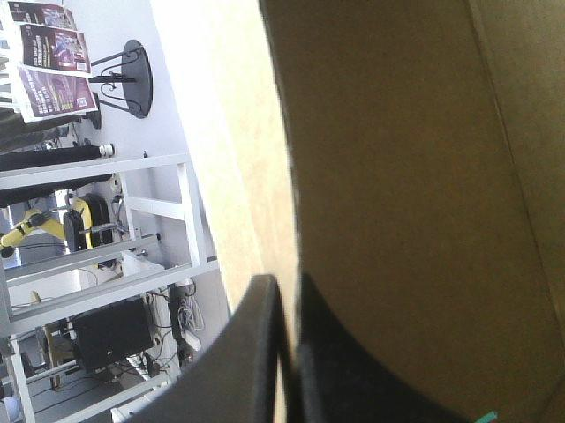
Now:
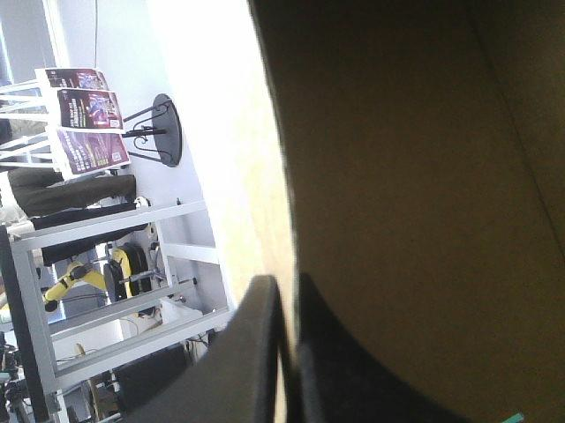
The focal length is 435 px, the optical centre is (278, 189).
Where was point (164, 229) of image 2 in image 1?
[129, 182]
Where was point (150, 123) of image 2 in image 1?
[119, 70]
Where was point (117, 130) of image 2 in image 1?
[84, 74]
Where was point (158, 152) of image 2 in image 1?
[126, 101]
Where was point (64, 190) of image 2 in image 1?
[24, 133]
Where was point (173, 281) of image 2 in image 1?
[136, 235]
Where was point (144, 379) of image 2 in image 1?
[101, 328]
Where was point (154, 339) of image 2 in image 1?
[113, 290]
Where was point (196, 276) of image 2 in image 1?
[160, 231]
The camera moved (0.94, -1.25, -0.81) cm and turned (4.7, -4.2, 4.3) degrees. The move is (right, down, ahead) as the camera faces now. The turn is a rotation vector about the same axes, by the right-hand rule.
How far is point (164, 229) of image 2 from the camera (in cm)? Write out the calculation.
Same point in image 1: (129, 182)
Lens distortion: small
With the camera's turn undone = (129, 182) rotated by (-4.7, 4.2, -4.3) degrees = (165, 227)
Parallax in y = 227 − 229 = -2 px, too small to triangulate
Depth ≈ 320.9 cm
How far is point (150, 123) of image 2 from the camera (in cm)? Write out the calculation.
Same point in image 1: (119, 70)
Lens distortion: small
With the camera's turn undone = (119, 70) rotated by (-4.7, 4.2, -4.3) degrees = (150, 120)
Parallax in y = 120 − 123 = -3 px, too small to triangulate
Depth ≈ 317.4 cm
